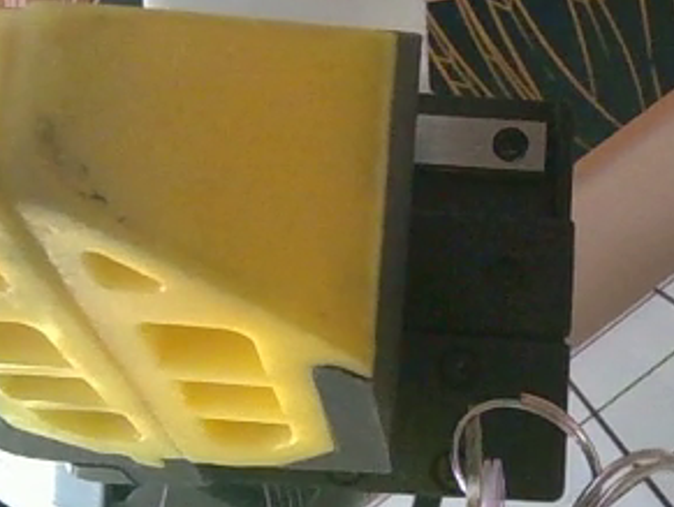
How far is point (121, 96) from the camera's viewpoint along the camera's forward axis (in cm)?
7.1

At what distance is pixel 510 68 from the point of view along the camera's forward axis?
0.732 m

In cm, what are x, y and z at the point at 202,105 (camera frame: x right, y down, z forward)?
(-1.0, -1.2, 7.5)

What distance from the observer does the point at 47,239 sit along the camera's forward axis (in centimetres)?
7.0

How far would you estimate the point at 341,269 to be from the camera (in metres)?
0.081

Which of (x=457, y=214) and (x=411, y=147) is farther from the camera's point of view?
(x=457, y=214)

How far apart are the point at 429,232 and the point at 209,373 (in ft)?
0.209

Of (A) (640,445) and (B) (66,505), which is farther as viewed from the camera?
(A) (640,445)

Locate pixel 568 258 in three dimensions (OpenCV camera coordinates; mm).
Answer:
(36, 1, 141)

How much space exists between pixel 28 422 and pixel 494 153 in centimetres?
8.3

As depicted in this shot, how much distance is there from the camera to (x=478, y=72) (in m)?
0.732

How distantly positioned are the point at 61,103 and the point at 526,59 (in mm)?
700

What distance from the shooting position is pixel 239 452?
10.4 cm

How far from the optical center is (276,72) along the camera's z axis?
7.9 cm

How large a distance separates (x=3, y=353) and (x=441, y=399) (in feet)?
0.221

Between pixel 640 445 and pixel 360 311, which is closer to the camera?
pixel 360 311

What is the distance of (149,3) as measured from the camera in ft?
0.545
